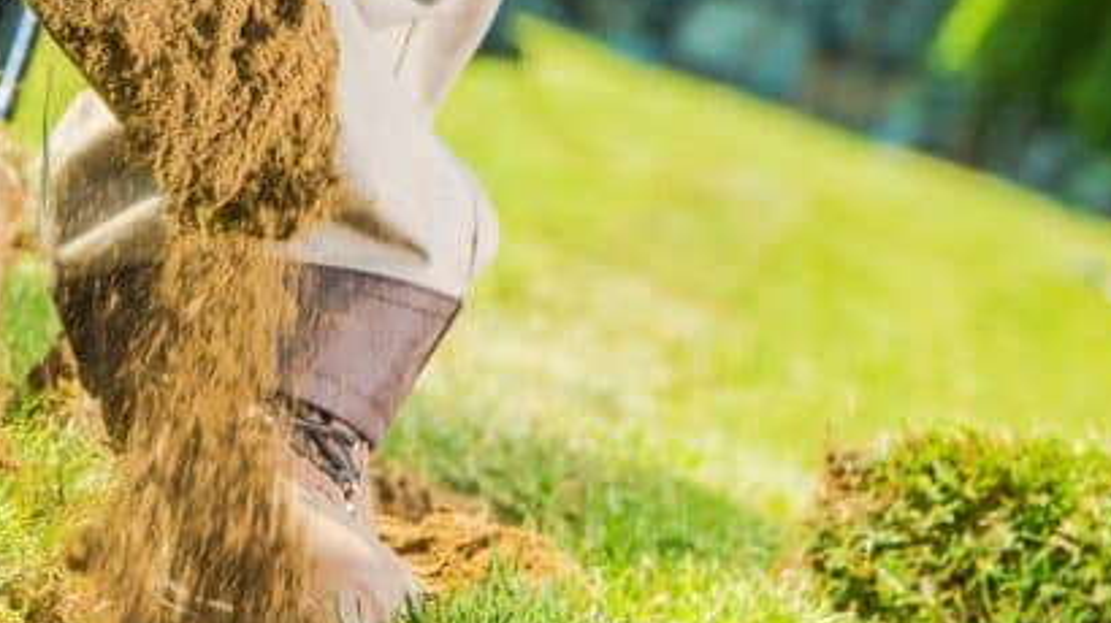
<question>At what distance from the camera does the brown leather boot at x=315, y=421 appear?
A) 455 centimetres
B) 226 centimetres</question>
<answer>B) 226 centimetres</answer>
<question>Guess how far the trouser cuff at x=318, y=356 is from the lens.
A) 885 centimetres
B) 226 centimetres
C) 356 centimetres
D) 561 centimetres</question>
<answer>B) 226 centimetres</answer>
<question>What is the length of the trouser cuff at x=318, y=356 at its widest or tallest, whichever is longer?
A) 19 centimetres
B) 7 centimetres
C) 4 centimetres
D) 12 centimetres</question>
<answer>A) 19 centimetres</answer>
